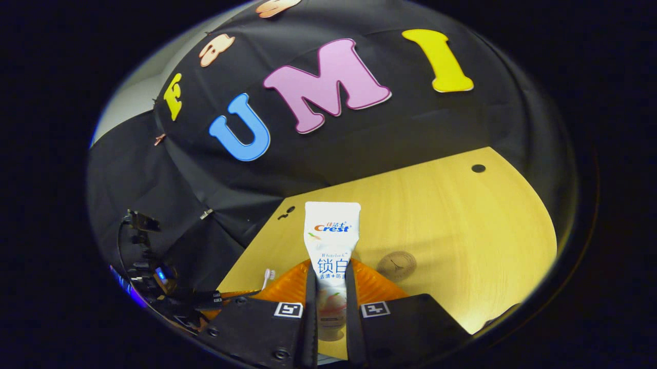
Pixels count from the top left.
The direct distance between the surface at (x=285, y=171) and the desktop at (x=462, y=230) works out to seventy-six centimetres.
The picture puts the desktop at (x=462, y=230) at a depth of twenty-seven centimetres.
Given the surface at (x=366, y=169) and the toothpaste at (x=331, y=246), the farther one from the lens is the surface at (x=366, y=169).
